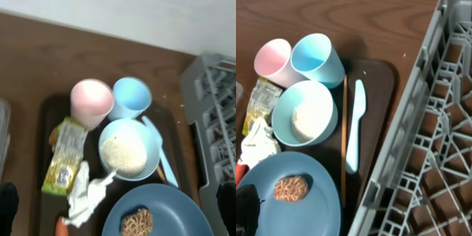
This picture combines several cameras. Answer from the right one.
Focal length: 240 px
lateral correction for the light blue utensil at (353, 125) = left
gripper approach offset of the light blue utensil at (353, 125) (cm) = 29.7
